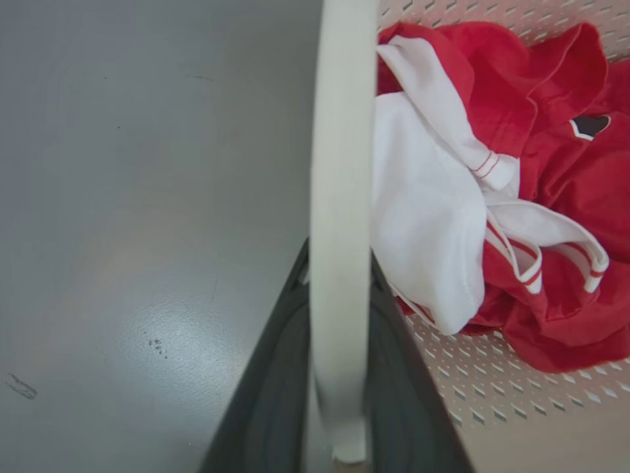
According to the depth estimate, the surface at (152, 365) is twenty-two centimetres from the camera.
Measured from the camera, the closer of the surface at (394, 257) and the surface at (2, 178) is the surface at (394, 257).
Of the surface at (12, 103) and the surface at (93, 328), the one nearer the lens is the surface at (12, 103).
